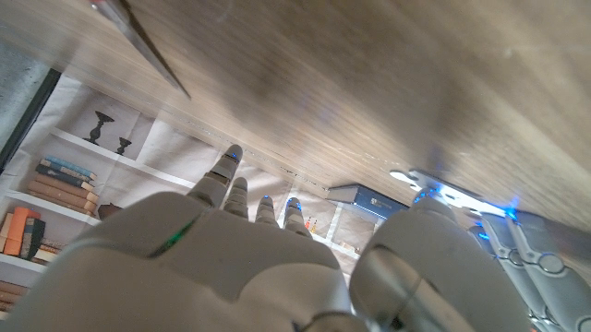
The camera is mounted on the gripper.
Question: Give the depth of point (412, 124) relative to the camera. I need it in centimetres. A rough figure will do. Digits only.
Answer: 9

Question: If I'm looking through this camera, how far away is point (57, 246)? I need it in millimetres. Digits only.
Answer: 532

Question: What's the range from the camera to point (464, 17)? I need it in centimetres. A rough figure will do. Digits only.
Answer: 4

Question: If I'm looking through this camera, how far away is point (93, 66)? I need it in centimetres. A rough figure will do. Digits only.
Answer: 26

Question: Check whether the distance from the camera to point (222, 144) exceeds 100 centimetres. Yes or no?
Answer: no

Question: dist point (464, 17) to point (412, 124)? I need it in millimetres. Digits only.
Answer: 48

